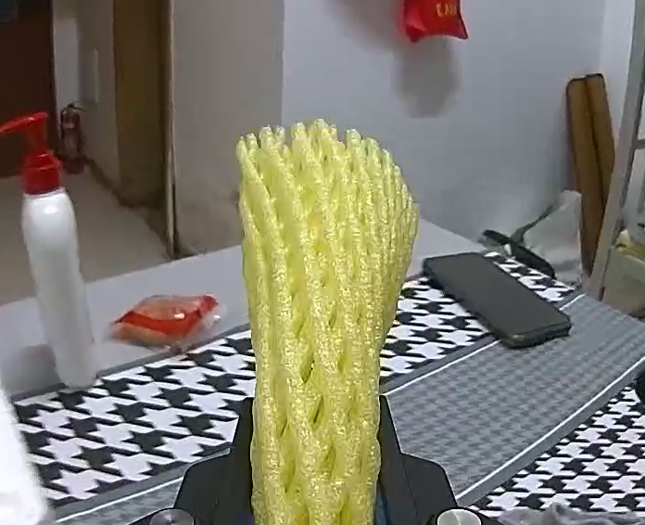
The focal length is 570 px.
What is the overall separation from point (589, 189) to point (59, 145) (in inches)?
124.79

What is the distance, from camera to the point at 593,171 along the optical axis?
88.06 inches

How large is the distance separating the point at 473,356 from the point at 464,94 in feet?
5.004

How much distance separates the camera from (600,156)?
2.231 meters

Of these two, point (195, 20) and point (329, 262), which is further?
point (195, 20)

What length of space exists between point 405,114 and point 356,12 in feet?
1.200

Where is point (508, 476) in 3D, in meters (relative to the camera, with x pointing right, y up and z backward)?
(0.119, -0.135, -0.332)

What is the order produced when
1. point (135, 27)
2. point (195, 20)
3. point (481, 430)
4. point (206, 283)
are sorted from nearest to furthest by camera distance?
point (481, 430) → point (206, 283) → point (195, 20) → point (135, 27)

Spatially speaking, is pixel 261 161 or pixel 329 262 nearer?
pixel 329 262

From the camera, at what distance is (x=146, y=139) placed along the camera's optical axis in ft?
8.896

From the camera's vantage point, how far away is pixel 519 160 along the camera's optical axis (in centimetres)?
209.8

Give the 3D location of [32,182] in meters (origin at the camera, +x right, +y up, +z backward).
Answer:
(-0.194, 0.054, -0.346)

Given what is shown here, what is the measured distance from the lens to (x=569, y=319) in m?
0.489

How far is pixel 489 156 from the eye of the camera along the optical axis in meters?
1.991

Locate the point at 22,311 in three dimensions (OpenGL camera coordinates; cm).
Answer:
(-28.2, -4.6, -48.4)

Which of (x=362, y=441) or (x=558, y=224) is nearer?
(x=362, y=441)

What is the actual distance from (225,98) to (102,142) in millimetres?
1686

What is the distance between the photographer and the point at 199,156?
195.4cm

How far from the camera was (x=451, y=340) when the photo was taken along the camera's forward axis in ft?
1.564

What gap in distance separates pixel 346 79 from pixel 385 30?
19.5 cm

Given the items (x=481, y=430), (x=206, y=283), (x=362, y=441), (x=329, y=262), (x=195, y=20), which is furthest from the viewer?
(x=195, y=20)

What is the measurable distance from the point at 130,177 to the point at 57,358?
2.597 meters

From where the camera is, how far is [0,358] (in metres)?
0.417
